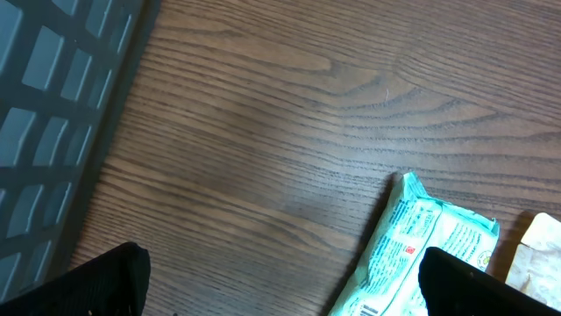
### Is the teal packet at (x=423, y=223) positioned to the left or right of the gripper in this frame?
Right.

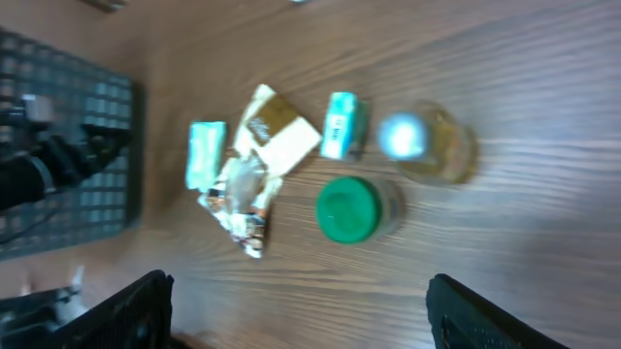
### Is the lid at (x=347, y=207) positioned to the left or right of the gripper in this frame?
Right.

